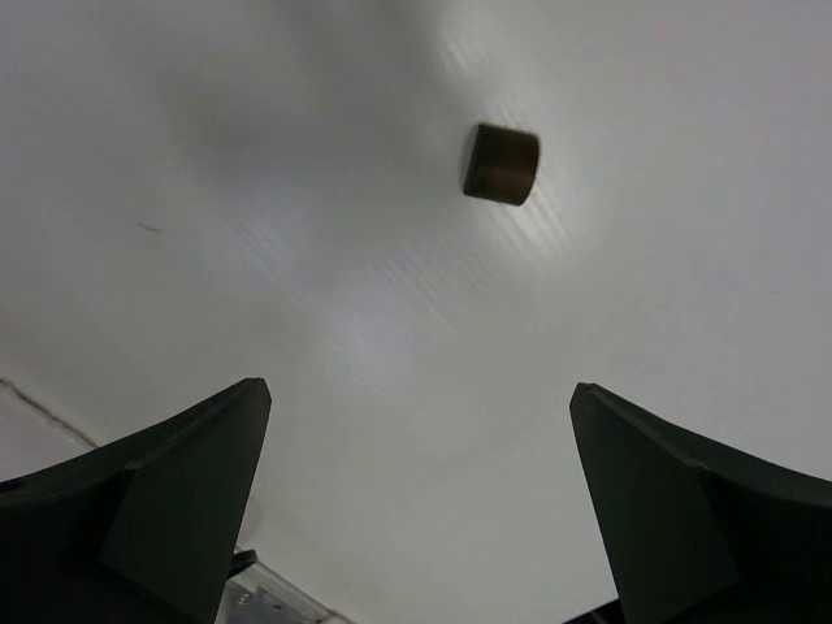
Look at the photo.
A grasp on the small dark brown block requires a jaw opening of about 30 mm.
